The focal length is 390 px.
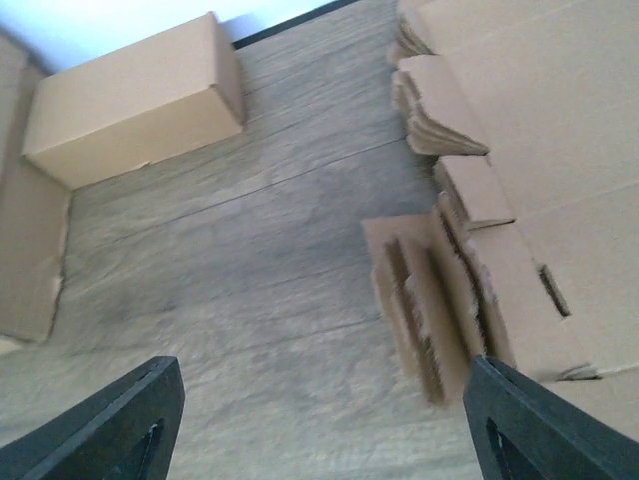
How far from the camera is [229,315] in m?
0.27

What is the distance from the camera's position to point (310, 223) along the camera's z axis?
285 mm

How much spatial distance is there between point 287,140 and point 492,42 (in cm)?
16.7

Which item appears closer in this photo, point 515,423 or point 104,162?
point 515,423

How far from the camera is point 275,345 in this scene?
0.26 meters

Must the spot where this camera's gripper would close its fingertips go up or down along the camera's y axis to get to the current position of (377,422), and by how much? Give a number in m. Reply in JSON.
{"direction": "down", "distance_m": 0.070}

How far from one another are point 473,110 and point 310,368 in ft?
0.65

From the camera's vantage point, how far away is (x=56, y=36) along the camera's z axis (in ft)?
1.19

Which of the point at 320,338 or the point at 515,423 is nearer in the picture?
the point at 515,423

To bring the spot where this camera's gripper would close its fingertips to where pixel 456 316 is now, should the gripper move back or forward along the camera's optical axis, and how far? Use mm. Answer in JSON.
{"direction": "forward", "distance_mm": 86}

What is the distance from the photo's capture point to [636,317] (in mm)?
196

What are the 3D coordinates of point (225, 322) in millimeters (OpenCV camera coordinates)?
(-65, 58, 272)

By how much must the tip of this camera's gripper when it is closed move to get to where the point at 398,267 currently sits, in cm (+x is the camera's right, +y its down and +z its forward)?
(3.9, -2.1, 9.9)

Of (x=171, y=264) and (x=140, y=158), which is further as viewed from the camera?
(x=140, y=158)

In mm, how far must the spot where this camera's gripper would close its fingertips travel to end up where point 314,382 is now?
155

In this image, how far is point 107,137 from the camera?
0.32 m

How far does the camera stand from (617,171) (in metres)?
0.22

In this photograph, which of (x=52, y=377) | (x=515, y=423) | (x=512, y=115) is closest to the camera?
(x=515, y=423)

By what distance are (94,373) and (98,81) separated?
24.3 cm

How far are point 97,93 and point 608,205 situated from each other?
385mm

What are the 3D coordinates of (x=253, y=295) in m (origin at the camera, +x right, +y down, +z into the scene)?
(-0.045, 0.039, 0.275)

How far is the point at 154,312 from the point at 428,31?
0.955ft

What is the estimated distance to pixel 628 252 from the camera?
209 millimetres

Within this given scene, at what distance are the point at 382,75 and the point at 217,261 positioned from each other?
0.20 metres

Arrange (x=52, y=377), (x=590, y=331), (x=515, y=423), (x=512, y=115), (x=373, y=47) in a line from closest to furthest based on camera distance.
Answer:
(x=515, y=423), (x=590, y=331), (x=512, y=115), (x=52, y=377), (x=373, y=47)

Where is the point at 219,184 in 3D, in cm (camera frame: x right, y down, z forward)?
(-8.1, -4.6, 32.2)

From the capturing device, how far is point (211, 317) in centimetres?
27.7
